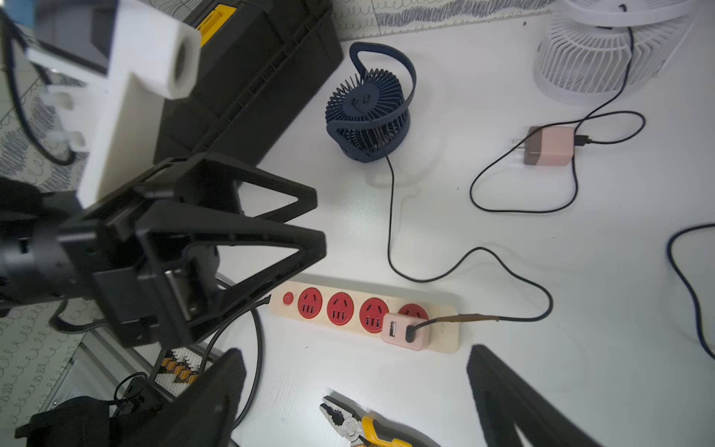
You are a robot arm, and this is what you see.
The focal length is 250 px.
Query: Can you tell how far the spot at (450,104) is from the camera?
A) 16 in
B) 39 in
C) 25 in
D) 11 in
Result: A)
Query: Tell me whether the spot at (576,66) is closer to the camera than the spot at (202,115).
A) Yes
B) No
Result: A)
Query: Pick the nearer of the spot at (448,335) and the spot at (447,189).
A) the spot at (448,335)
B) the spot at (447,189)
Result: A)
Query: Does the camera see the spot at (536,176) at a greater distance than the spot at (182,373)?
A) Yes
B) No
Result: B)
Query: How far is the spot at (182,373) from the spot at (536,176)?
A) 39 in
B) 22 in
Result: B)
